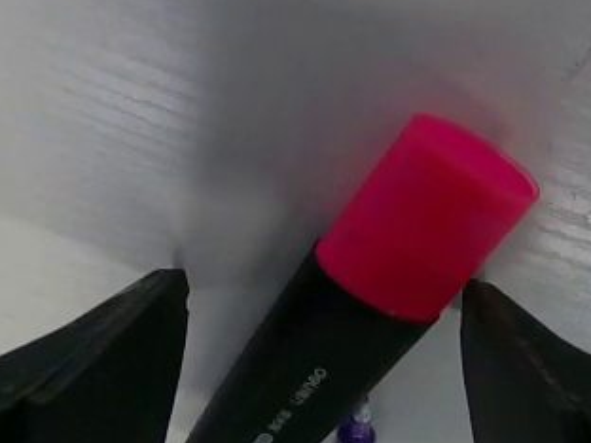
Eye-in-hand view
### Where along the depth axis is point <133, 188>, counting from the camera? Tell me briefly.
14.6 centimetres, roughly.

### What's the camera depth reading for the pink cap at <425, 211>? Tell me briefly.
12.4 centimetres or so.

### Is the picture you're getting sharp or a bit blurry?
A bit blurry

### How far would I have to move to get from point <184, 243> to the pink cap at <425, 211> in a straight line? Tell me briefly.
5.2 centimetres

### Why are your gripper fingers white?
They aren't; they're black.

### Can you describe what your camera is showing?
A dark, pen-like object with a bright pinkish-red end lies on a pale surface, with two black gripper fingers at the lower edges and a small purple thing partly visible at the bottom.

